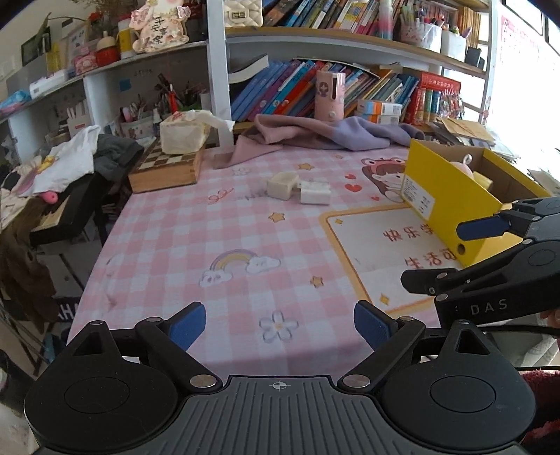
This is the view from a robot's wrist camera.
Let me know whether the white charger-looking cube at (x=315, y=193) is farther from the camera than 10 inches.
yes
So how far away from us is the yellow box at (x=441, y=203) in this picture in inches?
14.0 inches or so.
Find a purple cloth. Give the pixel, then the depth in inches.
(x=315, y=135), 24.9 inches
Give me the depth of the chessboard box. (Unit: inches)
It's 18.6 inches away.
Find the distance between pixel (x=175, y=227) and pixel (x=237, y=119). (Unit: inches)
That's roughly 18.4 inches.
